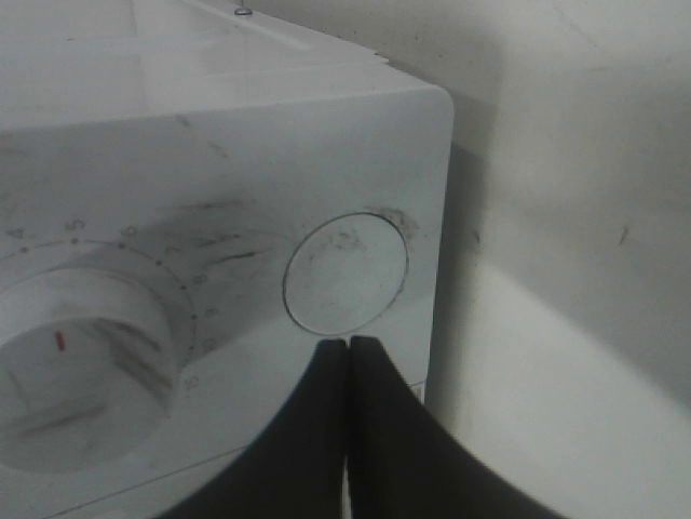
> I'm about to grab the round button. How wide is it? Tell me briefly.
Width-wise, the round button comes in at 1.4 in.
